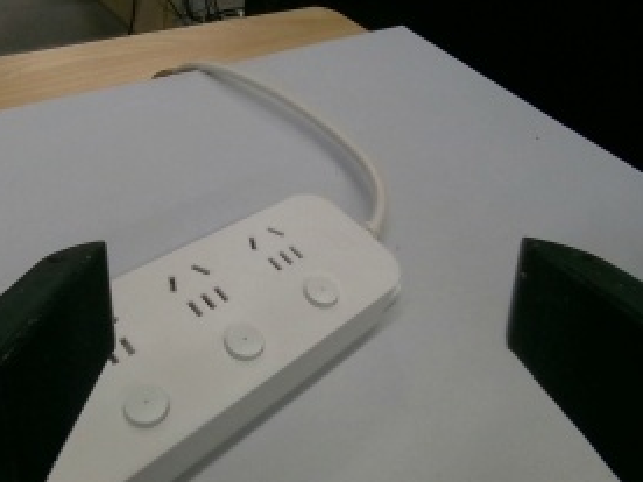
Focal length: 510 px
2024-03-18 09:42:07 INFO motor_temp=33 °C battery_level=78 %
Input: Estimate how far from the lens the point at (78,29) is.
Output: Depth: 58.5 inches.
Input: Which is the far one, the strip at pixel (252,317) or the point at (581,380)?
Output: The strip at pixel (252,317) is deeper.
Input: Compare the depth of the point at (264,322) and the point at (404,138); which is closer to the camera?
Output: The point at (264,322) is nearer.
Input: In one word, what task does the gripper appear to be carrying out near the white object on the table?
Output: Pressing
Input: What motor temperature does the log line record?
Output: The log line records a motor temperature of 33 °C.
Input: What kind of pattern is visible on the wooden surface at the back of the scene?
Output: Light wood grain
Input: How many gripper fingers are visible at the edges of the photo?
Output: Two fingers
